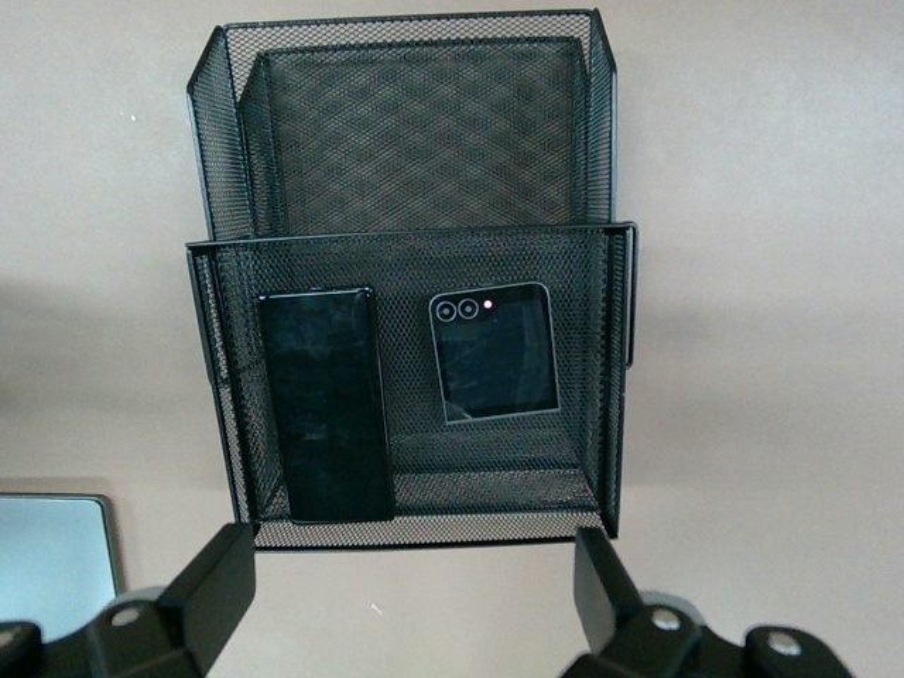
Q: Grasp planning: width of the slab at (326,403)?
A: 6.8 cm
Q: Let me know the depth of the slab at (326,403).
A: 33.7 cm
